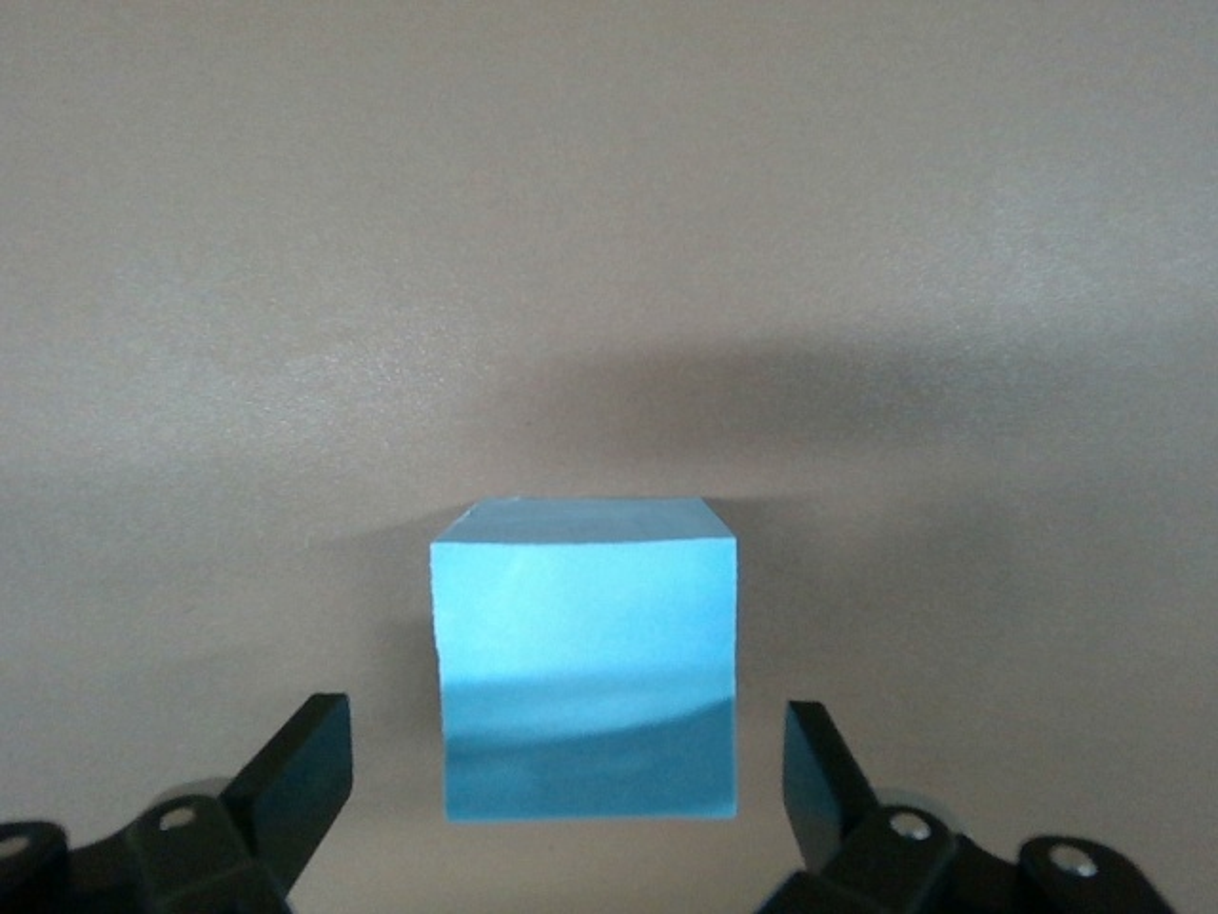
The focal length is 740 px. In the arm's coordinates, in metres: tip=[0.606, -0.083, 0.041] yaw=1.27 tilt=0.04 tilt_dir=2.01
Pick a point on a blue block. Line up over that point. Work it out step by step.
Blue block: pixel (585, 657)
Going straight down, the gripper lands at: (568, 744)
Gap right in the image ≈ 0.005 m
Gap up in the image ≈ 0.025 m
Image right, in the arm's axes = (cos(yaw), sin(yaw)) = (cos(1.27), sin(1.27)) = (0.296, 0.955)
Image up, in the arm's axes = (-sin(yaw), cos(yaw)) = (-0.955, 0.296)
Move = gap right × image right + gap up × image up = 0.005 × (0.296, 0.955) + 0.025 × (-0.955, 0.296) = (-0.022, 0.012) m
New position = tip + move = (0.606, -0.083) + (-0.022, 0.012) = (0.584, -0.071) m
Distance to move = √((-0.022)² + 0.012²) = 0.025 m
Lined up before the move (within 0.02 m)? 0.025 ≥ 0.02, so no
